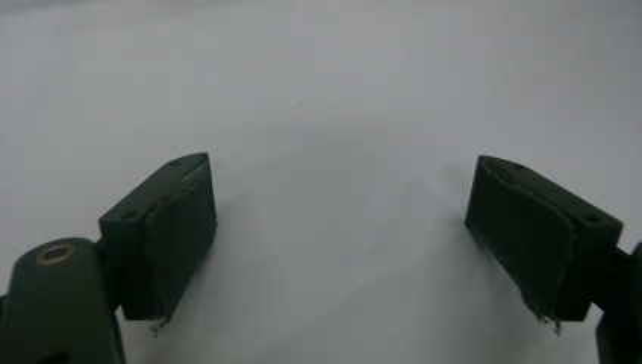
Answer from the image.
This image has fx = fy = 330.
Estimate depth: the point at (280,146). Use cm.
approximately 12.3 cm
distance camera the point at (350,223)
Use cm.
approximately 10.6 cm
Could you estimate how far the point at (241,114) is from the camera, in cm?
approximately 13.1 cm
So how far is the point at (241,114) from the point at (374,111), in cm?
approximately 5.4 cm
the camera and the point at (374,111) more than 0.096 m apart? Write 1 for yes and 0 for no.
1
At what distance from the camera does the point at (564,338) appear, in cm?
approximately 8.2 cm
